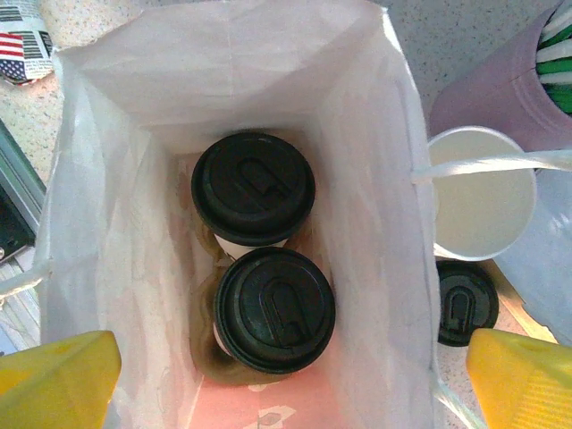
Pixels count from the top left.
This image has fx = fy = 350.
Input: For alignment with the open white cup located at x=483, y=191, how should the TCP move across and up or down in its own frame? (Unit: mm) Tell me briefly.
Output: The gripper should go 144 mm right and 25 mm down.
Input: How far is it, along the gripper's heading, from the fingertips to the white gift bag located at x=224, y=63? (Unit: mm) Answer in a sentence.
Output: For the fingertips to be even with the white gift bag located at x=224, y=63, the arm must advance 98 mm.
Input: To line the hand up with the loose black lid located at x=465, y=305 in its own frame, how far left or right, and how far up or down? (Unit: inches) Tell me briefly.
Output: You'd move 7 in right and 6 in down.
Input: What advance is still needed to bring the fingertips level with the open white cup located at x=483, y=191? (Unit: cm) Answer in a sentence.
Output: The remaining forward travel before the fingers are even with the open white cup located at x=483, y=191 is 17 cm.
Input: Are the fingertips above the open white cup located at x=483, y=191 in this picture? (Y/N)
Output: N.
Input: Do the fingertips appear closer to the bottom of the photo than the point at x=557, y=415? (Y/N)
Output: N.
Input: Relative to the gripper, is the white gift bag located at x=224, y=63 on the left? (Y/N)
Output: Y
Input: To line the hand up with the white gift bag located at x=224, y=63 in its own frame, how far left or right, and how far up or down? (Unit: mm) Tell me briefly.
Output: Go 29 mm left and 66 mm up.
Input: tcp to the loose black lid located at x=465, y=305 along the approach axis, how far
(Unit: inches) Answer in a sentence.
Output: In the gripper's forward direction, the gap from the tips to the loose black lid located at x=465, y=305 measures 8 in.
